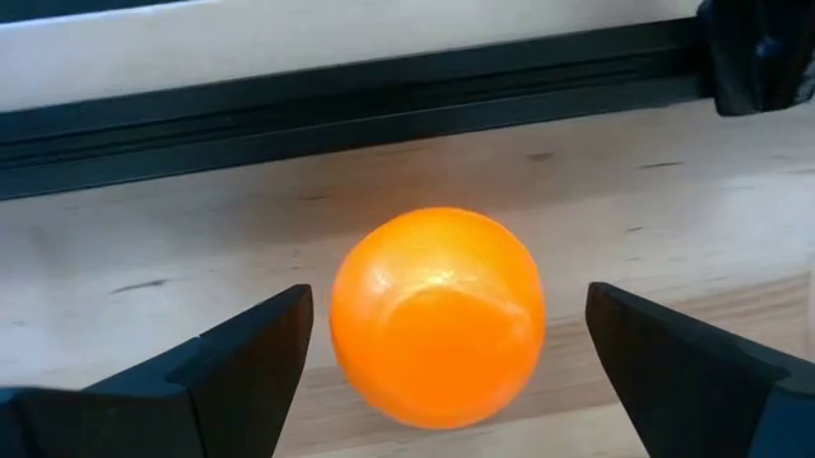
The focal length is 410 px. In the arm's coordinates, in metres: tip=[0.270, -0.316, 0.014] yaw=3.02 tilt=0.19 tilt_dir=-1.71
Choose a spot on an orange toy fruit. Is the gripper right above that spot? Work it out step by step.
Orange toy fruit: pixel (437, 299)
Where the gripper would land: (453, 302)
Gap right in the image ~ -0.006 m
Gap up in the image ~ 0.010 m
Image right, in the arm's axes = (cos(yaw), sin(yaw)) = (cos(3.02), sin(3.02)) = (-0.993, 0.121)
Image up, in the arm's axes = (-sin(yaw), cos(yaw)) = (-0.121, -0.993)
Move = gap right * image right + gap up * image up = -0.006 * (-0.993, 0.121) + 0.010 * (-0.121, -0.993) = (0.005, -0.011) m
Goal = tip + move = (0.270, -0.316) + (0.005, -0.011) = (0.275, -0.327) m
Length of the move = sqrt(0.005**2 + (-0.011)**2) = 0.012 m
Lined up (within 0.02 m)? 0.012 < 0.02, so yes
